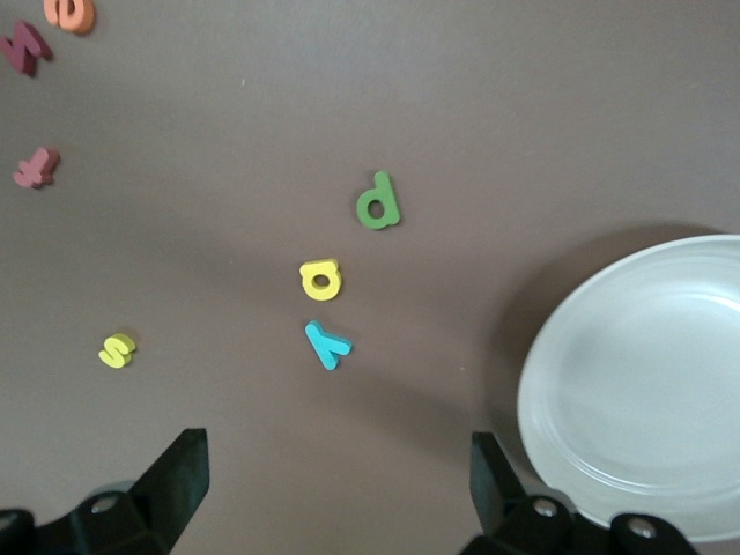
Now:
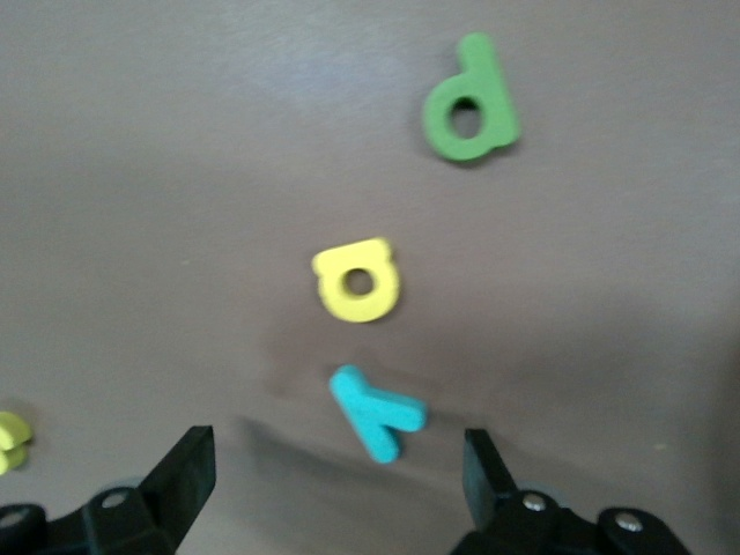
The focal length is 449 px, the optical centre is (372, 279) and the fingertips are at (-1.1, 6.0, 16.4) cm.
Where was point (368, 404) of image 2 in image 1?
[323, 340]
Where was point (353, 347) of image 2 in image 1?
[317, 312]
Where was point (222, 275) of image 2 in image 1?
[251, 270]
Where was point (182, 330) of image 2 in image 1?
[227, 297]
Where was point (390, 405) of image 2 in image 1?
[334, 341]
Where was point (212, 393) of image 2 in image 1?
[240, 330]
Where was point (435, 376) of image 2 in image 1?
[357, 329]
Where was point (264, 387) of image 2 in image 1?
[269, 328]
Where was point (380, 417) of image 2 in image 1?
[329, 346]
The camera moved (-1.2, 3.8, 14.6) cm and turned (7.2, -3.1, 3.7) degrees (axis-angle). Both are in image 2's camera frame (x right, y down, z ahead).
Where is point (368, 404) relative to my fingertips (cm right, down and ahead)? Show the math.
In image 1: (323, 340)
Lens distortion: small
Without the rotation = (323, 340) rotated by (-7.2, 3.1, -3.7) degrees = (352, 401)
Shift in x = 352 - 368 = -16 px
Pixels from centre = 352 - 372 = -20 px
Depth = (focal length * move right - pixels from centre * move ahead) / shift = (449 * (-1.2) - (-20) * 14.6) / (-16) = (-538.8 - (-292)) / (-16) = -246.8 / (-16) = 15.4 cm
Right of the camera = (x - centre x) * depth / focal length = (368 - 372) * 15.4 / 449 = -0.1 cm
Down from the camera = (y - centre y) * depth / focal length = (404 - 279) * 15.4 / 449 = 4.3 cm
From the fingertips = (right, down, depth) - fingertips = (-0.1, 4.3, 15.4) - (-1.1, 6.0, 16.4) = (1.0, -1.7, -1.0) cm
Between the fingers? maybe
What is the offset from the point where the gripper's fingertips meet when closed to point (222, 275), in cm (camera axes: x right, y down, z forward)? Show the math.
In image 1: (251, 270)
Lens distortion: small
Without the rotation = (251, 270) rotated by (-7.2, 3.1, -3.7) degrees = (278, 333)
Shift in y = 333 - 275 = 58 px
Pixels from centre = 333 - 279 = 54 px
Depth = (focal length * move down - pixels from centre * move ahead) / shift = (449 * 3.8 - 54 * 14.6) / 58 = (1706.2 - 788.4) / 58 = 917.8 / 58 = 15.8 cm
Right of the camera = (x - centre x) * depth / focal length = (222 - 372) * 15.8 / 449 = -5.3 cm
Down from the camera = (y - centre y) * depth / focal length = (275 - 279) * 15.8 / 449 = -0.1 cm
From the fingertips = (right, down, depth) - fingertips = (-5.3, -0.1, 15.8) - (-1.1, 6.0, 16.4) = (-4.2, -6.1, -0.6) cm
Between the fingers? no
